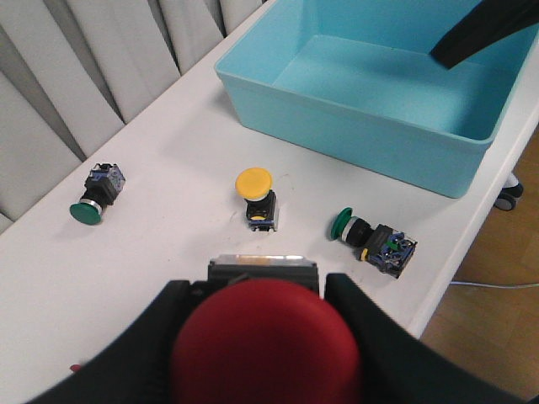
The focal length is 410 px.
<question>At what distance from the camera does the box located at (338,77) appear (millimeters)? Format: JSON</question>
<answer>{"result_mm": 584}</answer>
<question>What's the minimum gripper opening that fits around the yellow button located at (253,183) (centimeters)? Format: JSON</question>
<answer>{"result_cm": 3.6}</answer>
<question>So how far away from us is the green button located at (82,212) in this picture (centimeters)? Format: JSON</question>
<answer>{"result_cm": 48.4}</answer>
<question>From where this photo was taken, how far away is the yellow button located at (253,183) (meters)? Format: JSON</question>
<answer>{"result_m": 0.408}</answer>
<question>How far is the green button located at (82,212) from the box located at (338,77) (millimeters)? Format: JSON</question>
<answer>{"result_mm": 377}</answer>
